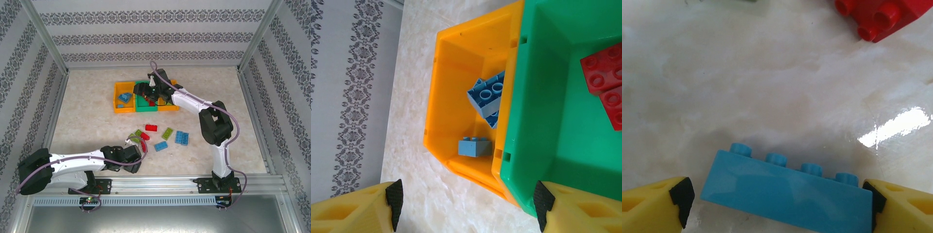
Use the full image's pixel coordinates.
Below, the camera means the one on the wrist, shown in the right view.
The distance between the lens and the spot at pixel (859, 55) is 10 cm.
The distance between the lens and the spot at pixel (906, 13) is 7 cm.
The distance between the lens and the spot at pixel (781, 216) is 7 cm.
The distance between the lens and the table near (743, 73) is 10 cm.
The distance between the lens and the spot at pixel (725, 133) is 10 cm.
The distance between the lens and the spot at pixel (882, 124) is 10 cm.
